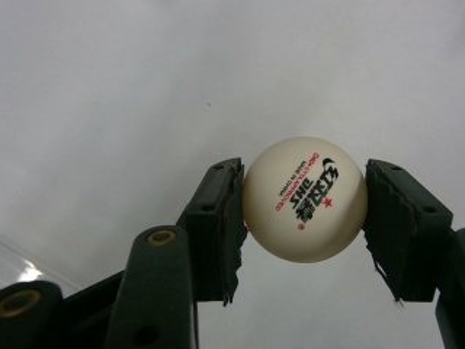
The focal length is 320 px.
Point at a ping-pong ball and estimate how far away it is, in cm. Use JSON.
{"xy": [305, 186], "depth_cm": 7.7}
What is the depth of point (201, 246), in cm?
7.1
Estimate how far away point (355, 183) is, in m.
0.08
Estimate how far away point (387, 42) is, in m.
0.22
